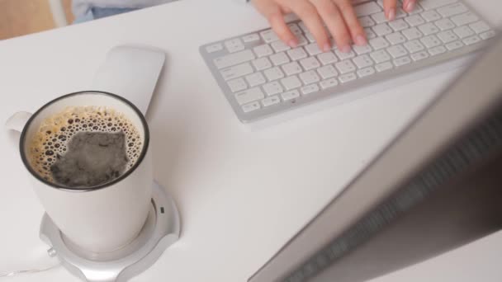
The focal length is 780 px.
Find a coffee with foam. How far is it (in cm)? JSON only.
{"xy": [84, 147], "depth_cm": 53.8}
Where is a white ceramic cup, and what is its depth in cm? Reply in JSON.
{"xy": [96, 203], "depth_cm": 50.5}
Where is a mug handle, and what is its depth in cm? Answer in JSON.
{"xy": [16, 125], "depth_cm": 53.2}
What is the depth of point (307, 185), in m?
0.625
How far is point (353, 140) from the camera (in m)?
0.662
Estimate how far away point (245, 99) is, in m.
0.669
